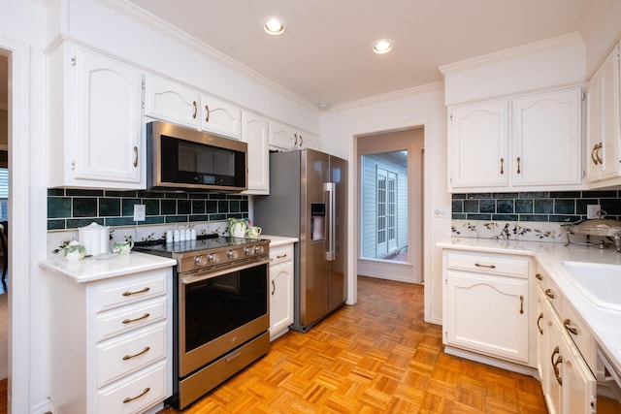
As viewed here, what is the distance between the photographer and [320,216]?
300 cm

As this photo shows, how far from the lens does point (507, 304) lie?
2100mm

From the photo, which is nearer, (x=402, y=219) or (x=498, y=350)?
(x=498, y=350)

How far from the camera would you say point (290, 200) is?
286cm

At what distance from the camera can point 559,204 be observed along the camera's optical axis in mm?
2455

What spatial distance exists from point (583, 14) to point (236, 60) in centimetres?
249

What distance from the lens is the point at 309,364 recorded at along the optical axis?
2275 mm

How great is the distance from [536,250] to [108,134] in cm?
292

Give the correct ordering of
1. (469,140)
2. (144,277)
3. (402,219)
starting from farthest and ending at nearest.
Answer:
1. (402,219)
2. (469,140)
3. (144,277)

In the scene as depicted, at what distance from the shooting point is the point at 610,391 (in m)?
0.80

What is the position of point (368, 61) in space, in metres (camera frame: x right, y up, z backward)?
(0.50, 1.26, -2.54)

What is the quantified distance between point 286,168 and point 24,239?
1938mm

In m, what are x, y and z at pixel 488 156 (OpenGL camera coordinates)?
(1.50, 0.42, -2.47)

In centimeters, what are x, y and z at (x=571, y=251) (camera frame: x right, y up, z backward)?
(181, -31, -204)

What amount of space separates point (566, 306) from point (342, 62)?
7.49 ft

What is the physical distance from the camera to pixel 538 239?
2.53 meters

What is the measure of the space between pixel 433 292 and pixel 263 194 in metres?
2.00

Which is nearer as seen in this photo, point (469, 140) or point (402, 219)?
point (469, 140)

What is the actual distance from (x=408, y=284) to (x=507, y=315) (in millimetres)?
2462

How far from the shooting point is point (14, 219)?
1.63 m

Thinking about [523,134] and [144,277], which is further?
[523,134]

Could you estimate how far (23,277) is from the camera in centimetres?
167

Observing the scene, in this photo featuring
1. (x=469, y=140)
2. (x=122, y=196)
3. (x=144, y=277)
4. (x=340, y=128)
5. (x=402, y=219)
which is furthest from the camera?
(x=402, y=219)
